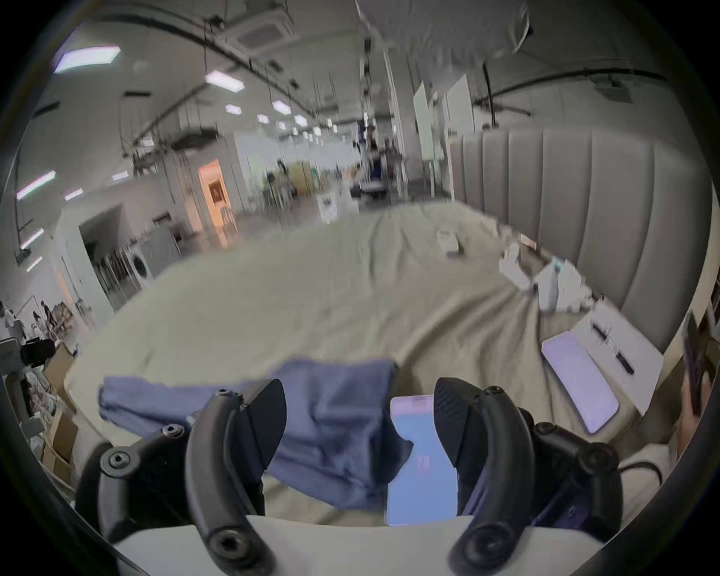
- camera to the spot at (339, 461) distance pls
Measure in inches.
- Approx. 6.9 in.
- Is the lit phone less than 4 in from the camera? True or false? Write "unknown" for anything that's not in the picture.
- False.
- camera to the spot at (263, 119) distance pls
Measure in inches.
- Approx. 208.4 in.
